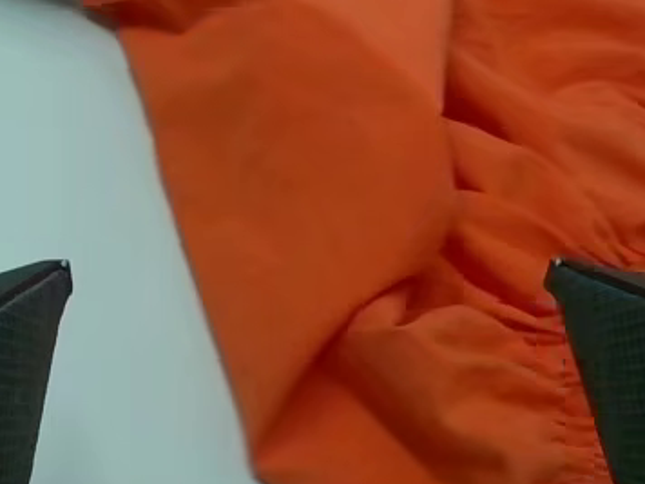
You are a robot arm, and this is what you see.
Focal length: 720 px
distance camera to the spot at <564, 144> - 26.6 cm
the spot at <176, 66> distance to camera - 23.8 cm
the spot at <345, 446> observed depth - 17.3 cm
the spot at <129, 84> to the spot at <399, 149> depth separation - 5.4 cm
the spot at <539, 220> ↔ the spot at <129, 84> distance - 14.5 cm
